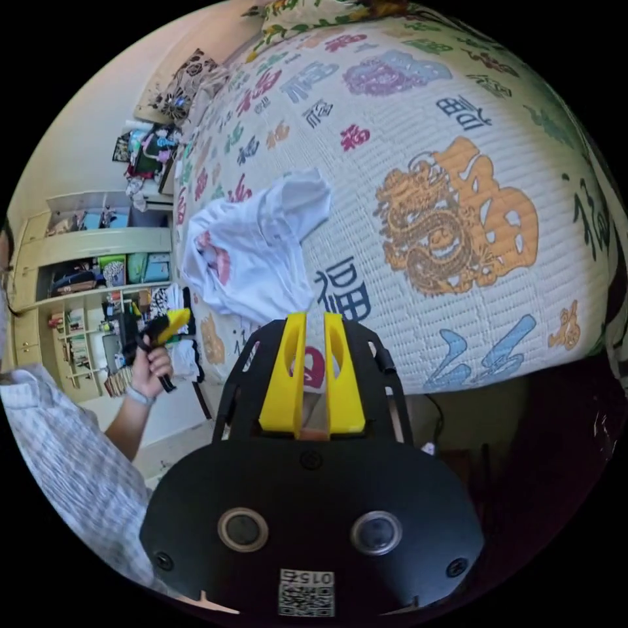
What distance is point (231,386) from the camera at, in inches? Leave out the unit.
2.9
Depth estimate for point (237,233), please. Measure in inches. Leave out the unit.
13.1
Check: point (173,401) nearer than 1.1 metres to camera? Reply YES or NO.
NO
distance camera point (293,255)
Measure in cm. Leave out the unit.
25.6
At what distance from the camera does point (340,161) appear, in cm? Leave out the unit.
18.7
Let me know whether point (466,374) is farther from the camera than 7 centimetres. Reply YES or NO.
YES
